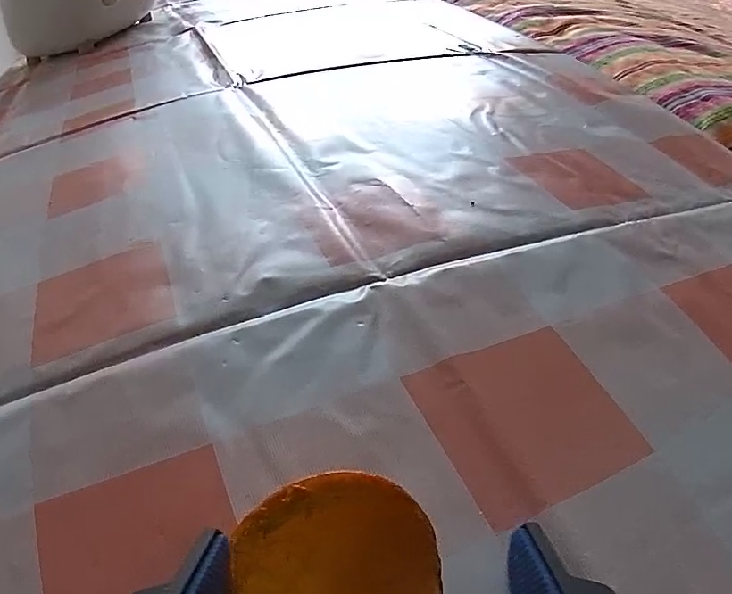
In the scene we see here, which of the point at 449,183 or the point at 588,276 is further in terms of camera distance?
the point at 449,183

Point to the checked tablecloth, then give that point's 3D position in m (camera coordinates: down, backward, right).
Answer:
[513,403], at (0.030, -0.151, 0.042)

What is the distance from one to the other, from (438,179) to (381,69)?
182mm

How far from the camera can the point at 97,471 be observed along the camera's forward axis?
13.4 cm

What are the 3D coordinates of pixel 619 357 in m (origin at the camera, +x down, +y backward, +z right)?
(0.017, -0.165, 0.082)

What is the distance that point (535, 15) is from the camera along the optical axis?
58.7 centimetres

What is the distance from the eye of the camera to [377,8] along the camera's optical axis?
1.907ft

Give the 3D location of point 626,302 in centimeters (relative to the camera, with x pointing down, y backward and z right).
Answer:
(-0.1, -18.5, 9.5)

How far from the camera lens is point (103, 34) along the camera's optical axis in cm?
55.2

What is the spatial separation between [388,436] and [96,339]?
4.23 inches

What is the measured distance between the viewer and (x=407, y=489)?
131 millimetres

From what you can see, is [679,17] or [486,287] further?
[679,17]

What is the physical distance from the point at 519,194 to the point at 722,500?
16.0 cm

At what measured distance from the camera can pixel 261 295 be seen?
0.188 metres

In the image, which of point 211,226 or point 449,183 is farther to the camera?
point 449,183

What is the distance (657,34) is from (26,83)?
2.321 ft

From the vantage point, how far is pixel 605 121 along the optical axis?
32.4 centimetres

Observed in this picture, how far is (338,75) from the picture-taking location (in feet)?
1.233
